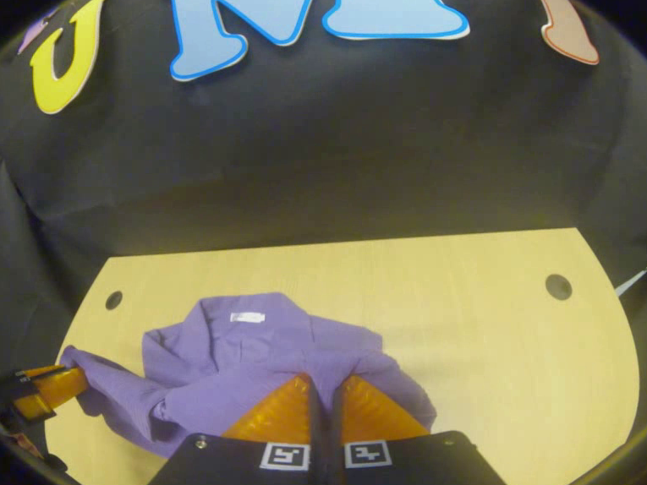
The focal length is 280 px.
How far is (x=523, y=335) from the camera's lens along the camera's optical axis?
0.957ft

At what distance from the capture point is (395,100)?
0.299 m

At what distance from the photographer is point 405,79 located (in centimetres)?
27.3

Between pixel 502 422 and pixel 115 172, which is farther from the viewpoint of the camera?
pixel 115 172

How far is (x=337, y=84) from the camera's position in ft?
0.949

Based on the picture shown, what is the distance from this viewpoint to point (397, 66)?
0.258m

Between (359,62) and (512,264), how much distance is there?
0.431 m

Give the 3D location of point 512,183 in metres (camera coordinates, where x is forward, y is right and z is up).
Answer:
(0.381, 0.329, 0.121)

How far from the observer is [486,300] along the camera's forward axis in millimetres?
356

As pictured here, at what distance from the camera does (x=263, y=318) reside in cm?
39.3

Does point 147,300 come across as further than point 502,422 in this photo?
Yes

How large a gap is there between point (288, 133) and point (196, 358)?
1.324 feet

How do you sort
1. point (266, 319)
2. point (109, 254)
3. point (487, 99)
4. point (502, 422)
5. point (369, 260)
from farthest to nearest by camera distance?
point (109, 254)
point (369, 260)
point (266, 319)
point (487, 99)
point (502, 422)

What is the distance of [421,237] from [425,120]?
256 mm

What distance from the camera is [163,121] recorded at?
1.096 ft

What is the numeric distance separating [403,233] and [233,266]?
341mm

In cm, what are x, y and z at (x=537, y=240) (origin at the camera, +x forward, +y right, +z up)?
(42.0, 42.9, 1.1)

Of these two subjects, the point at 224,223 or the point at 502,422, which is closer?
the point at 502,422

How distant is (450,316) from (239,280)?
1.218 ft

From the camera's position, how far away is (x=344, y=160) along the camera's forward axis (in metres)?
0.380

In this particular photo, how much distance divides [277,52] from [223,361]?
490 millimetres

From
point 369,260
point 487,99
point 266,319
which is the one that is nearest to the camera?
point 487,99

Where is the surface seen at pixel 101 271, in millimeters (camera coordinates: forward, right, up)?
(612, -674, -90)
